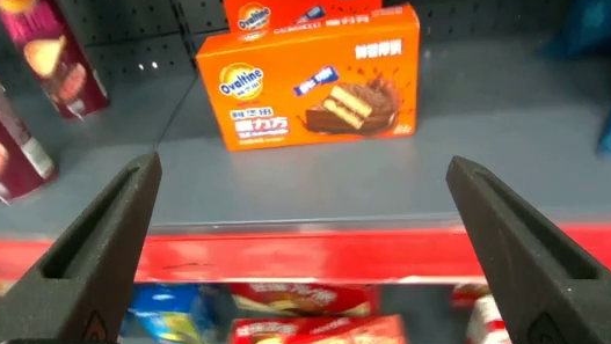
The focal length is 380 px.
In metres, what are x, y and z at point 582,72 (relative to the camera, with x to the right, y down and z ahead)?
(0.275, -0.099, 0.397)

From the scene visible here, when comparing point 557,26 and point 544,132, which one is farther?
point 557,26

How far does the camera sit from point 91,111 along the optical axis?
1.530ft

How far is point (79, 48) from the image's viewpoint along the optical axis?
0.44 metres

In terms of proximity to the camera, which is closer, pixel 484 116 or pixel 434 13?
pixel 484 116

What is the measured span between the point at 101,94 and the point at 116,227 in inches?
18.01

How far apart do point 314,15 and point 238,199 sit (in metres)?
0.25

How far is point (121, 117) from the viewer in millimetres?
458

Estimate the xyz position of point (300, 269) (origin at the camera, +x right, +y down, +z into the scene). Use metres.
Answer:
(-0.004, 0.074, 0.290)

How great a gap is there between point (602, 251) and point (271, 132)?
0.26 metres

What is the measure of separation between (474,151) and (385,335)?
284mm

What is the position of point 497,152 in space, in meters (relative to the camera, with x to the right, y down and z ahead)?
(0.157, -0.016, 0.322)

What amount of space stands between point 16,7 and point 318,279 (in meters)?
0.41

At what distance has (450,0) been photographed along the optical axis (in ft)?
1.53

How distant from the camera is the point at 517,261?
0.297 ft

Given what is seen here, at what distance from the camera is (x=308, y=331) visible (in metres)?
0.51

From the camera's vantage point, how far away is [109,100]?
1.610ft

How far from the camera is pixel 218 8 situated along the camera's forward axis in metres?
0.47

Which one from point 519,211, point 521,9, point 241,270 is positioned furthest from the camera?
point 521,9

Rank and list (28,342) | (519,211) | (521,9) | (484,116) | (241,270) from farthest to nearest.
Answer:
(521,9)
(484,116)
(241,270)
(519,211)
(28,342)

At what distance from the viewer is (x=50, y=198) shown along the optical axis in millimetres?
354

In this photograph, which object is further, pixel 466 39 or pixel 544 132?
pixel 466 39

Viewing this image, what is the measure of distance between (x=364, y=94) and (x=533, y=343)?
0.27 metres
